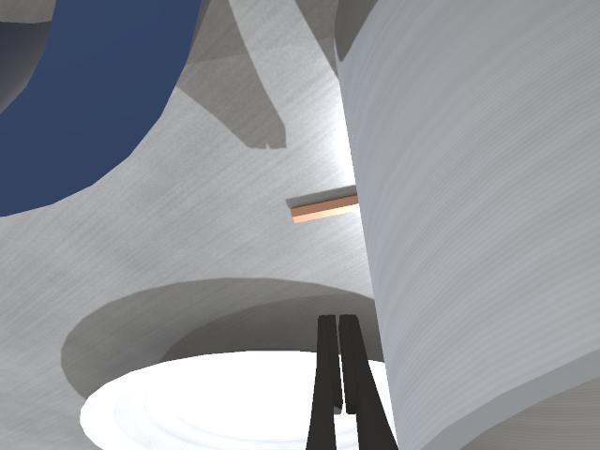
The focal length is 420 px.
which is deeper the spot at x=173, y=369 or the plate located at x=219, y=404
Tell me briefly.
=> the plate located at x=219, y=404
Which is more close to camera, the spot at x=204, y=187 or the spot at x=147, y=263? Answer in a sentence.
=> The nearer one is the spot at x=204, y=187.
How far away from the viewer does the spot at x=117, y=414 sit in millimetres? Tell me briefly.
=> 220 millimeters or so.
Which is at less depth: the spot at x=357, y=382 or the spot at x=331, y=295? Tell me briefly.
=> The spot at x=357, y=382, it seems.
